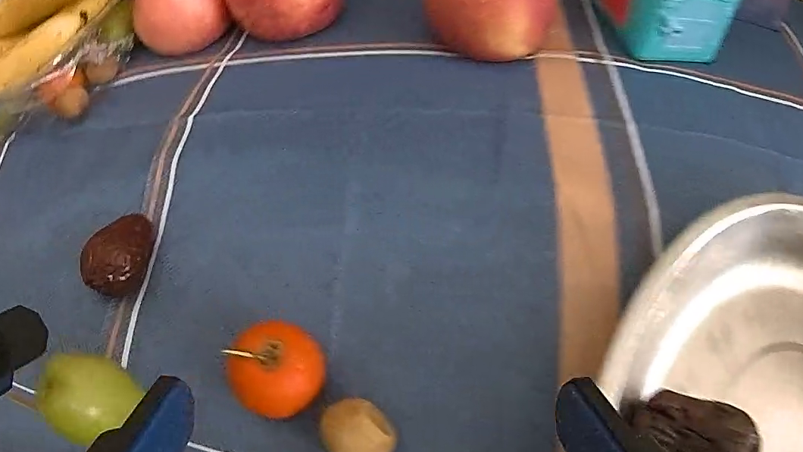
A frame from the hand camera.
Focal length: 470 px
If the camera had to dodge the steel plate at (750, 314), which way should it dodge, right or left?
left

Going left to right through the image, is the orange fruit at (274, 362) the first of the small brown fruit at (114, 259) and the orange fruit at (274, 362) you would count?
no

